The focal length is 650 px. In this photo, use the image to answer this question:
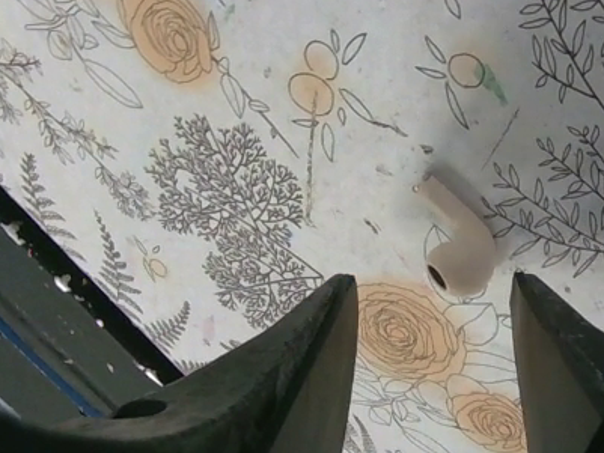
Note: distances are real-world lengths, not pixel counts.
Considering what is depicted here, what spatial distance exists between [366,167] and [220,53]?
0.047m

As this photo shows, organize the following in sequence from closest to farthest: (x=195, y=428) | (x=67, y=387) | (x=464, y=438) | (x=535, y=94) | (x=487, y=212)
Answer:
1. (x=195, y=428)
2. (x=535, y=94)
3. (x=487, y=212)
4. (x=464, y=438)
5. (x=67, y=387)

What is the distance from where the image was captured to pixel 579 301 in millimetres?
156

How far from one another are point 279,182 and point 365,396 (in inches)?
3.24

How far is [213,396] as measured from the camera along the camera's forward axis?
0.272ft

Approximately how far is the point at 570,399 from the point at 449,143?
83 mm

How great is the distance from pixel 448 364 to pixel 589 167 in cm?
8.2

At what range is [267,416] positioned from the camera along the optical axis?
78 mm

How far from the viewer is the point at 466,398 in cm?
19.7

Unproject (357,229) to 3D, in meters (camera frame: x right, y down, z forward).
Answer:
(0.016, 0.001, 0.182)

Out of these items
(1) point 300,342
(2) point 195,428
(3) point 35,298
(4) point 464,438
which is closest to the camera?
(2) point 195,428

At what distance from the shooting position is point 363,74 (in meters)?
0.153

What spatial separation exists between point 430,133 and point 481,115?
0.047 feet

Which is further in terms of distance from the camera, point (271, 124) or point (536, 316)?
point (271, 124)

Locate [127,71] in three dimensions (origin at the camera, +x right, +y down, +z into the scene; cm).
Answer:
(-4.7, -4.4, 19.4)

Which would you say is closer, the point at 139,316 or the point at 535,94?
the point at 535,94

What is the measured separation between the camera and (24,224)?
10.68 inches

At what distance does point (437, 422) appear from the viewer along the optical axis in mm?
210

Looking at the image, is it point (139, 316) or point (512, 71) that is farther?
point (139, 316)

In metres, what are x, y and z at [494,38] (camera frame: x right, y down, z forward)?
(0.040, -0.040, 0.131)

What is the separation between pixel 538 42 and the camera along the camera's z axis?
0.416 ft

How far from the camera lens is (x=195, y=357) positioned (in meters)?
0.261

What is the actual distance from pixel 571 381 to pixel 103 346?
0.789ft
